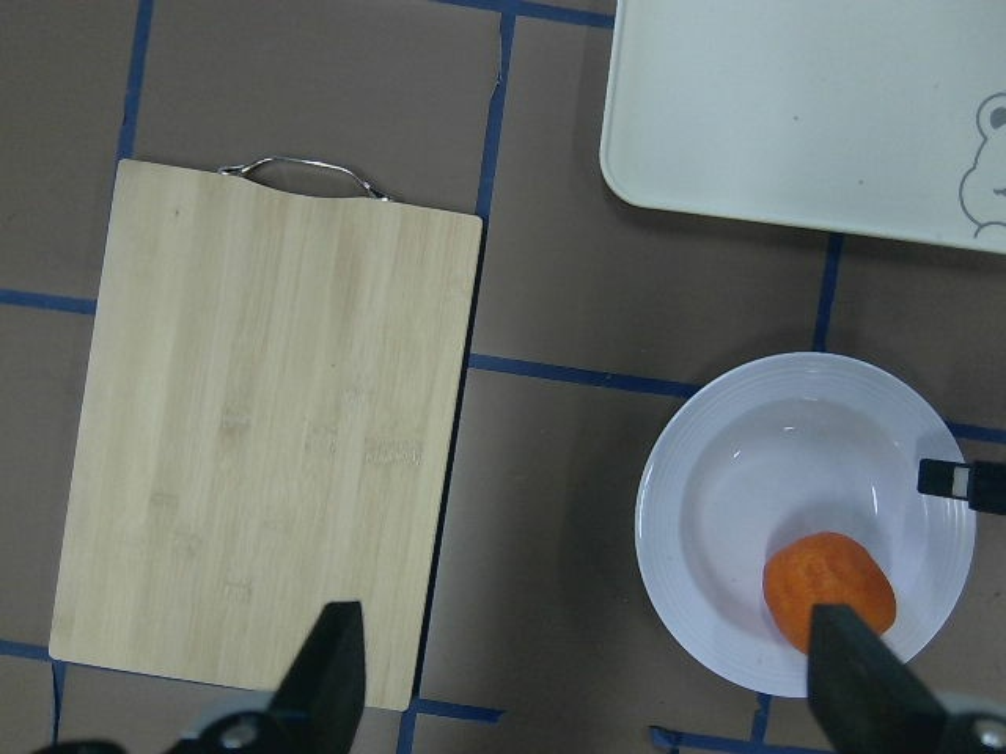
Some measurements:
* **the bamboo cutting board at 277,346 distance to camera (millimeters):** 480
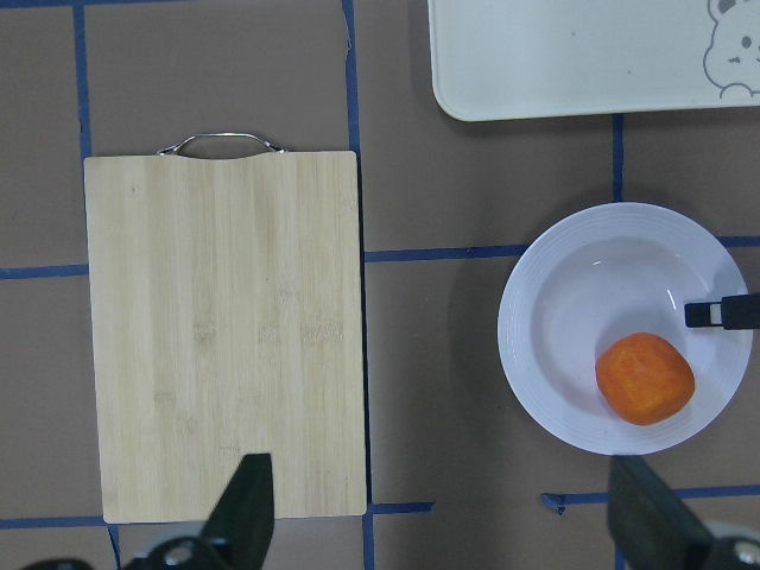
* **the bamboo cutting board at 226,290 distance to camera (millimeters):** 493
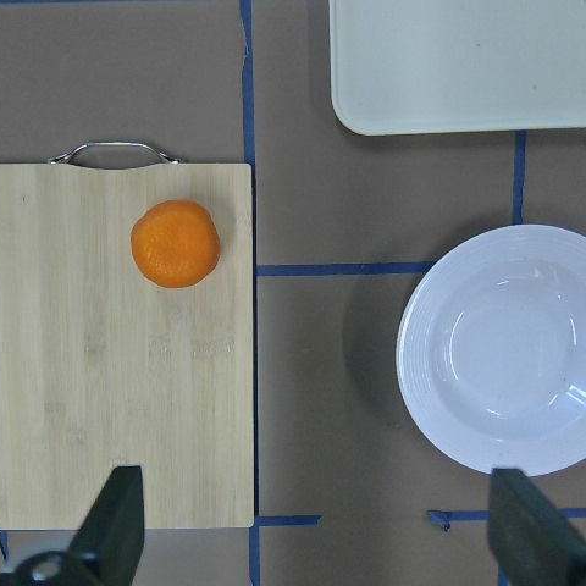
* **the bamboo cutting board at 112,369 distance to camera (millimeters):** 508
